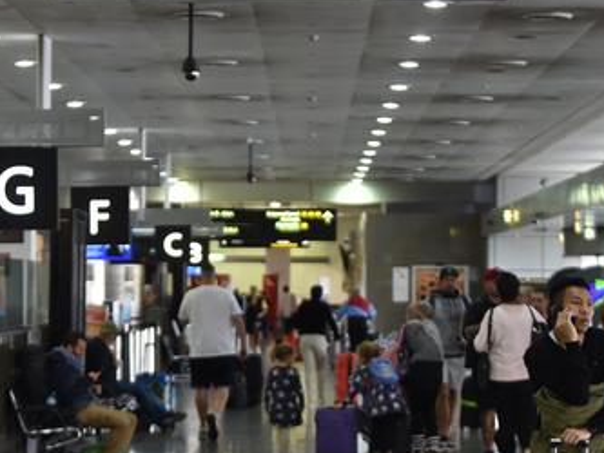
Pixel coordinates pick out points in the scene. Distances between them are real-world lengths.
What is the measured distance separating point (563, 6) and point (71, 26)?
15.8 feet

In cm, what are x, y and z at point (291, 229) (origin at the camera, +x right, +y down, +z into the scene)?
(-23, 6, 3866)

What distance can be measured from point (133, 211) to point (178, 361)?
4349 millimetres

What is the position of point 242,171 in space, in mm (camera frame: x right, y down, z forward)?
(-1289, -1191, 39518)

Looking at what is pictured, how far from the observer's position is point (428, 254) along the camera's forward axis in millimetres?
45159

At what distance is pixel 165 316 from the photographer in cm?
3067

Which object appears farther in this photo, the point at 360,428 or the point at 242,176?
the point at 242,176

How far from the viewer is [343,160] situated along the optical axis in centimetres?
3613

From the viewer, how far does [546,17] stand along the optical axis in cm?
1711

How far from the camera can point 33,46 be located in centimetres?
1948

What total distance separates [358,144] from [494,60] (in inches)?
462

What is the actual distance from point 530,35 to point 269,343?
32222 mm

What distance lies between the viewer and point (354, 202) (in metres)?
43.3

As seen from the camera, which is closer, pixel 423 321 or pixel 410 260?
pixel 423 321

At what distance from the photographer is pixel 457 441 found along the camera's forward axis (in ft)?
60.4

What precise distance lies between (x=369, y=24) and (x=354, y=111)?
27.4 ft

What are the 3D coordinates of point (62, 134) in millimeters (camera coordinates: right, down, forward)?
(-1717, -657, 13147)

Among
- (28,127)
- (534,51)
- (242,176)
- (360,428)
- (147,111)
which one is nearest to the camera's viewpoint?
(28,127)

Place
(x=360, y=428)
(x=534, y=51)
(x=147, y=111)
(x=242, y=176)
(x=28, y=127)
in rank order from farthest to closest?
(x=242, y=176) > (x=147, y=111) > (x=534, y=51) > (x=360, y=428) > (x=28, y=127)

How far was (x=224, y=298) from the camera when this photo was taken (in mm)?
19542

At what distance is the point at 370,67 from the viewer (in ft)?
69.4

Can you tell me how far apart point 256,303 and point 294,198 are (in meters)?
5.52
